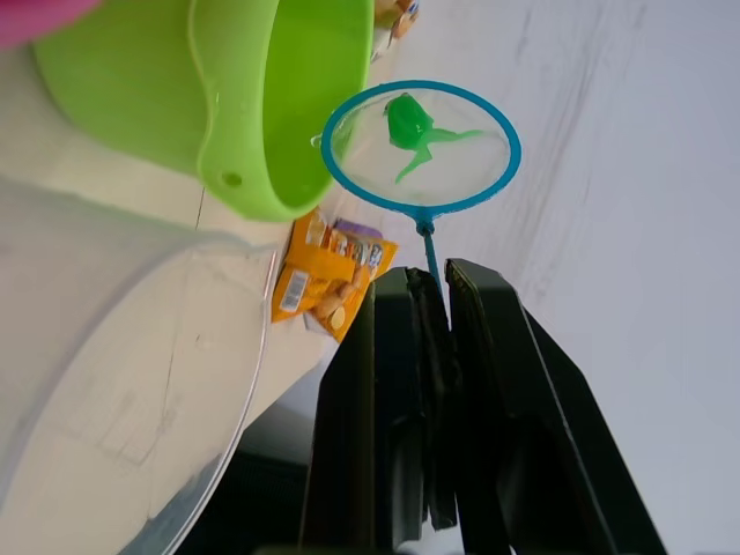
What is the direct line distance between the point at (389, 138) and the point at (552, 177)? (in millimeters)

559

Camera distance of the point at (389, 138)? (in millimeters)

184

Which of the point at (393, 115) and the point at (548, 189) is the camera farther from?

point at (548, 189)

The point at (494, 370) or the point at (419, 104), farther from camera?

point at (419, 104)

